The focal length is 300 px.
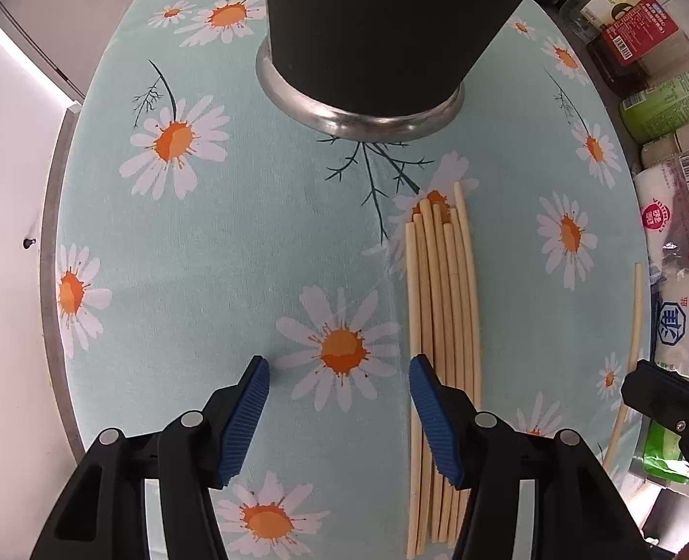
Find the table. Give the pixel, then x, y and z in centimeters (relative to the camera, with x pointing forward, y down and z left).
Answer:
(101,232), at (11.6, -2.5, 12.4)

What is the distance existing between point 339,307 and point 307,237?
0.108 ft

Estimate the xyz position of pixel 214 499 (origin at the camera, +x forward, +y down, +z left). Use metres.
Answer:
(0.114, 0.112, 0.067)

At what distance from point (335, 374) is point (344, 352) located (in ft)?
0.034

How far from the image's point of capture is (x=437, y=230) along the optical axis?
0.134 m

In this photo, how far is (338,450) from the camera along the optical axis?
0.407 ft

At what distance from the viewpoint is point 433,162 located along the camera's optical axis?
13.8 cm

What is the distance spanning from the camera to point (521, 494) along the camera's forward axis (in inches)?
5.32

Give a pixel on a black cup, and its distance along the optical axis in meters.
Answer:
[364, 42], 0.081 meters

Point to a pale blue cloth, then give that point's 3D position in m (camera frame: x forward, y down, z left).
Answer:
[223, 233], at (0.124, -0.021, 0.053)

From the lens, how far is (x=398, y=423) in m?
0.128

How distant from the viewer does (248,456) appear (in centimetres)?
11.9

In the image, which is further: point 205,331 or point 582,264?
point 582,264

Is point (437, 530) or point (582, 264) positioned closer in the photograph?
point (437, 530)

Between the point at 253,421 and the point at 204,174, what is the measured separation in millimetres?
110

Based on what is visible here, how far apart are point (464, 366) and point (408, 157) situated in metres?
0.105

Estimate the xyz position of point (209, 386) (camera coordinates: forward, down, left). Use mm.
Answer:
(119, 47, 60)

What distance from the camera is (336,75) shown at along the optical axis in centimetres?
10.2

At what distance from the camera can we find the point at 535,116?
0.500ft
